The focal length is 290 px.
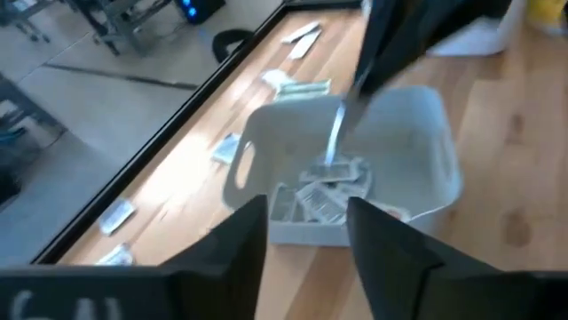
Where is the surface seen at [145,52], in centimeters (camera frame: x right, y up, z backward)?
(-156.8, 121.6, -317.6)

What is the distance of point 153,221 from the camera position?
1.236ft

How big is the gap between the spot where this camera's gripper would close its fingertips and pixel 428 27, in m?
0.101

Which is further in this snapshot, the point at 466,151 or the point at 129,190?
the point at 129,190

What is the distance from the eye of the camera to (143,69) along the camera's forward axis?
2.929m

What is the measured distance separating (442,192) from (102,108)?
10.152ft

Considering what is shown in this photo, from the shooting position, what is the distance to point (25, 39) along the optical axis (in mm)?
2983

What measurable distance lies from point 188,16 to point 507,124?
327.7cm

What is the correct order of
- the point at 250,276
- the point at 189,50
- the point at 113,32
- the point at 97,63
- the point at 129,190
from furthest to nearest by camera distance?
the point at 97,63 → the point at 113,32 → the point at 189,50 → the point at 129,190 → the point at 250,276

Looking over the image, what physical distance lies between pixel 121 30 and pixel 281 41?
3.187 metres

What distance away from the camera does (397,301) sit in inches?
2.81

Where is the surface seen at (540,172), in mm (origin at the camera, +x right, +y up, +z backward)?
(239, -10, -266)

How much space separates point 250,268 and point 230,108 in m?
0.437

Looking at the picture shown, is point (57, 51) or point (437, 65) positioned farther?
point (57, 51)

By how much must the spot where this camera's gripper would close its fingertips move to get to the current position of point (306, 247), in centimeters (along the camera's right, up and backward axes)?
(1.1, -6.7, -18.2)

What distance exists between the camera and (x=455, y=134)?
1.054ft

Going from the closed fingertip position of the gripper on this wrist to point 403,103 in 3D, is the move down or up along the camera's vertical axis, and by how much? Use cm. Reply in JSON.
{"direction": "up", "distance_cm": 7.9}

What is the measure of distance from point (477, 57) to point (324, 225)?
13.10 inches

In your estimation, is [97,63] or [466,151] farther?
[97,63]

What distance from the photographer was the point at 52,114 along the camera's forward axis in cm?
288.3

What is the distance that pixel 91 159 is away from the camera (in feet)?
7.263

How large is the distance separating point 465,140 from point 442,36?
207 millimetres

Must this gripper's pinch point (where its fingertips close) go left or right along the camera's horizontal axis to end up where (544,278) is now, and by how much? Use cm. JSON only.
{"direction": "right", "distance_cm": 2.3}

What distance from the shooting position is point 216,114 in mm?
488

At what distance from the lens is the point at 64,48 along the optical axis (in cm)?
326.3

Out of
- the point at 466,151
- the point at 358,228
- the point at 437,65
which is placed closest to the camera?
the point at 358,228

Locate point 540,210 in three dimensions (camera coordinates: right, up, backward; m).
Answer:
(0.221, -0.042, -0.247)
